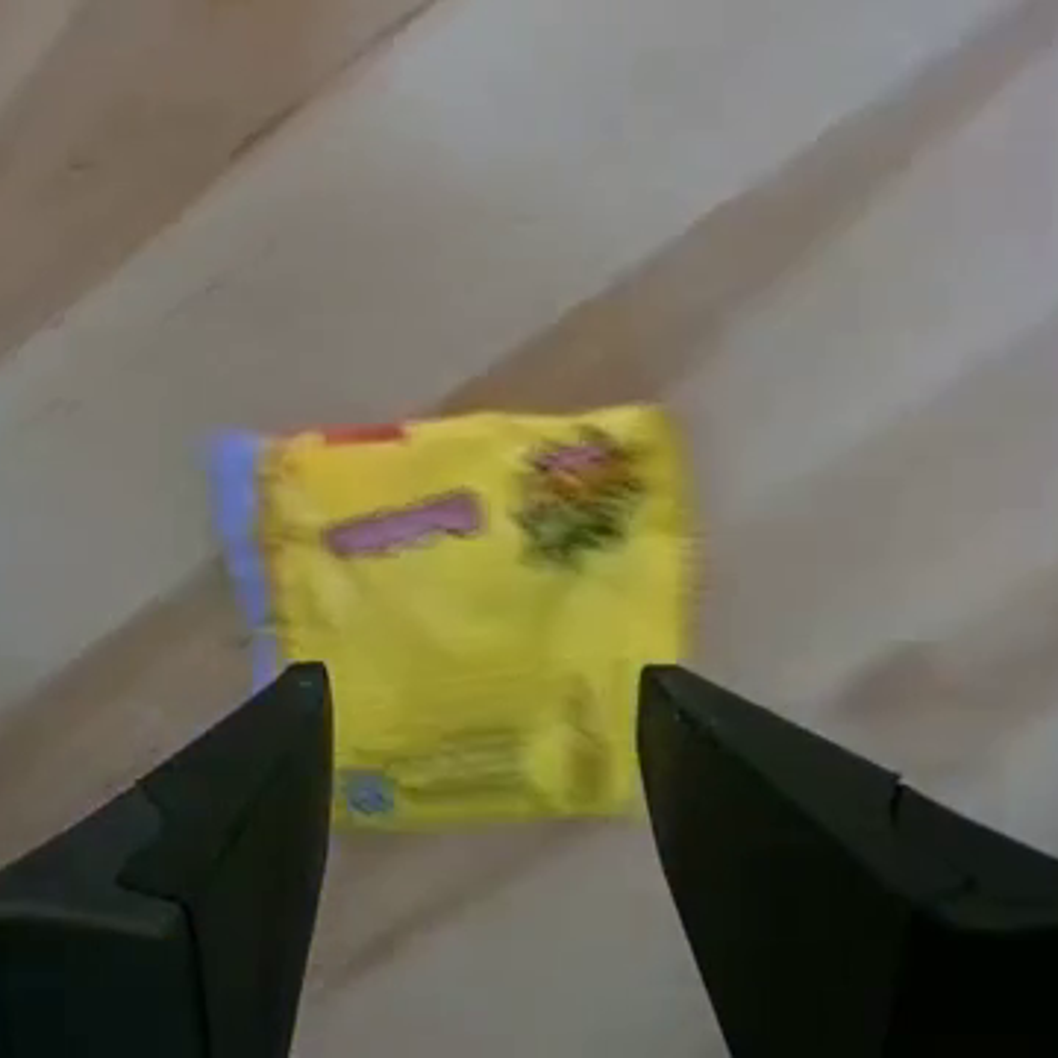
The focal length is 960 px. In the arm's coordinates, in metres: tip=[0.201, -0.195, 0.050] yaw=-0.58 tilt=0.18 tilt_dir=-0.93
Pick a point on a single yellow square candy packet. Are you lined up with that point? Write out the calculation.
Single yellow square candy packet: pixel (474, 603)
Going straight down, the gripper lands at: (415, 541)
Error right in the picture ≈ 0.009 m
Error up in the picture ≈ -0.012 m
Picture right, in the arm's axes = (cos(yaw), sin(yaw)) = (cos(-0.58), sin(-0.58)) = (0.836, -0.548)
Picture up, in the arm's axes = (-sin(yaw), cos(yaw)) = (0.548, 0.836)
Move = error right × picture right + error up × picture up = 0.009 × (0.836, -0.548) + (-0.012) × (0.548, 0.836) = (0.001, -0.015) m
Target = tip + move = (0.201, -0.195) + (0.001, -0.015) = (0.202, -0.210) m
Distance to move = √(0.001² + (-0.015)²) = 0.015 m
Lined up (within 0.02 m)? 0.015 < 0.02, so yes
